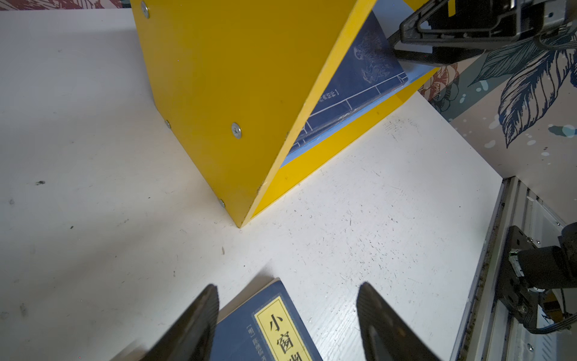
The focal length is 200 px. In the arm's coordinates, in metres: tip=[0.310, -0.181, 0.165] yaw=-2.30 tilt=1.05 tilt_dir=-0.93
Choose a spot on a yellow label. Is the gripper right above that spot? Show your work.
Yellow label: pixel (285, 342)
Spot straight below the gripper: (241, 303)
Error right in the picture ≈ 0.047 m
Error up in the picture ≈ -0.032 m
Picture right, in the arm's axes = (cos(yaw), sin(yaw)) = (cos(-2.30), sin(-2.30)) = (-0.666, -0.746)
Picture up, in the arm's axes = (-sin(yaw), cos(yaw)) = (0.746, -0.666)
Move = error right × picture right + error up × picture up = 0.047 × (-0.666, -0.746) + (-0.032) × (0.746, -0.666) = (-0.055, -0.014) m
New position = tip + move = (0.310, -0.181) + (-0.055, -0.014) = (0.255, -0.195) m
Distance to move = √((-0.055)² + (-0.014)²) = 0.057 m
Lined up (within 0.02 m)? 0.057 ≥ 0.02, so no
